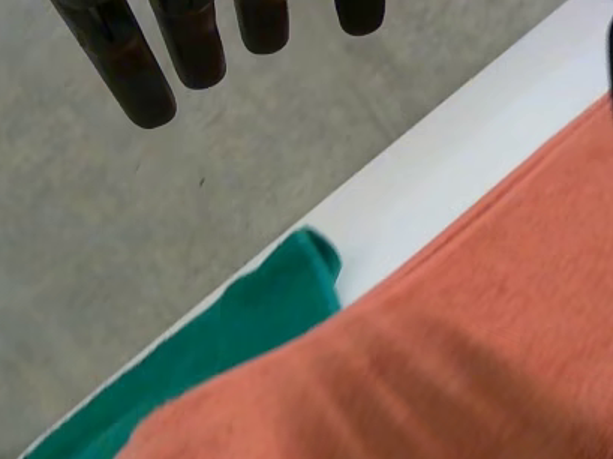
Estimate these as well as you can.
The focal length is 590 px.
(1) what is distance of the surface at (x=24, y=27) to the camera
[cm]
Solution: Its depth is about 52.9 centimeters.
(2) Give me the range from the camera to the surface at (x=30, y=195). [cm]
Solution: 56.1 centimeters from the camera.
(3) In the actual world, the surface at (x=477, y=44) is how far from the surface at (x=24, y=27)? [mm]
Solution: Somewhere around 443 millimeters.
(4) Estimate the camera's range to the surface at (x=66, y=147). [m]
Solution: I'd estimate 0.561 meters.
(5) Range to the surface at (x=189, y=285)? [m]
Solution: About 0.625 meters from the camera.
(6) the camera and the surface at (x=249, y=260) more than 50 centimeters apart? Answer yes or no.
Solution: yes
